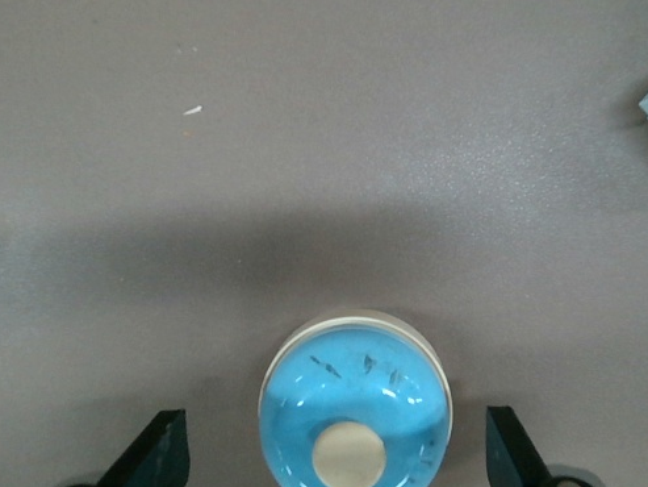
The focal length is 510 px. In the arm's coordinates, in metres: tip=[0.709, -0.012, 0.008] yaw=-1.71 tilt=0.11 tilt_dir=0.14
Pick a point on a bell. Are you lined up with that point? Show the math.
Bell: at (355, 416)
Going straight down, the gripper lands at: (336, 417)
Offset right in the image: about 0.007 m
Offset up in the image: about 0.009 m
Image right, in the arm's axes = (cos(yaw), sin(yaw)) = (cos(-1.71), sin(-1.71)) = (-0.139, -0.990)
Image up, in the arm's axes = (-sin(yaw), cos(yaw)) = (0.990, -0.139)
Move = offset right * image right + offset up * image up = 0.007 * (-0.139, -0.990) + 0.009 * (0.990, -0.139) = (0.008, -0.008) m
Target = tip + move = (0.709, -0.012) + (0.008, -0.008) = (0.717, -0.020) m
Distance to move = sqrt(0.008^2 + (-0.008)^2) = 0.011 m
Lined up (within 0.02 m)? 0.011 < 0.02, so yes
